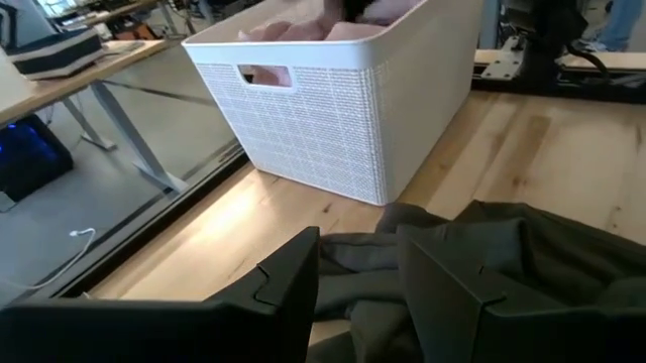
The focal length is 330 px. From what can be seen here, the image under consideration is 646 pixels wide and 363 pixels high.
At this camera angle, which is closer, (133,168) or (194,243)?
(194,243)

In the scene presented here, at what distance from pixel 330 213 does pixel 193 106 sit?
3437mm

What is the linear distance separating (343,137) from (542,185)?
25.4cm

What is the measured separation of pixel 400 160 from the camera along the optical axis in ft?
1.318

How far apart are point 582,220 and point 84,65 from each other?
1.983 m

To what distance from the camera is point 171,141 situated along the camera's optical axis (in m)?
2.913

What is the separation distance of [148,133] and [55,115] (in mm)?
1431

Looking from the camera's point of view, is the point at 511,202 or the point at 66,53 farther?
the point at 66,53

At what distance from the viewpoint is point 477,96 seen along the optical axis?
23.00 inches

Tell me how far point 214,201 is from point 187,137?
2.654 metres

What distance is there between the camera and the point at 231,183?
548 mm

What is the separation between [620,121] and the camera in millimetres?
456

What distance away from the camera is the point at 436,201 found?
417 mm

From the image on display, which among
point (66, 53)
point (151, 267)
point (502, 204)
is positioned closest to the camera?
point (502, 204)

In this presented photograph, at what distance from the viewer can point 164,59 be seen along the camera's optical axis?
16.736 ft

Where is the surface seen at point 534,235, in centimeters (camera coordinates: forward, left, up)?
(30.6, -19.7, -4.8)

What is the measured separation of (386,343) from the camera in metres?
0.258

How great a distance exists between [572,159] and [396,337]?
0.346 m

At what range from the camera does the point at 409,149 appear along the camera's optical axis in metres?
0.417

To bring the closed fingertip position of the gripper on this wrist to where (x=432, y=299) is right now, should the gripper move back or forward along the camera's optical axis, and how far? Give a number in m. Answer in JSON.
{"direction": "back", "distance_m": 0.032}

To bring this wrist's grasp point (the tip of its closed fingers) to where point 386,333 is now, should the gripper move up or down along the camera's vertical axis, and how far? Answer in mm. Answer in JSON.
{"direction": "down", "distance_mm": 101}

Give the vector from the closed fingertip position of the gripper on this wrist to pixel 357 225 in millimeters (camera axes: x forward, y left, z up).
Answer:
(306, -31, -33)

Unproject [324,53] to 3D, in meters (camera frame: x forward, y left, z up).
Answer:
(0.310, 0.001, 0.124)

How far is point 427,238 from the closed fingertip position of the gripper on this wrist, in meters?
0.027

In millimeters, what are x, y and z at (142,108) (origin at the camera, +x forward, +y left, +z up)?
(3733, 2100, 878)

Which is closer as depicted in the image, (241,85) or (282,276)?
(282,276)

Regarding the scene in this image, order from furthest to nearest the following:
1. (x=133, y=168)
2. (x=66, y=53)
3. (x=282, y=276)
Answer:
(x=133, y=168) > (x=66, y=53) > (x=282, y=276)
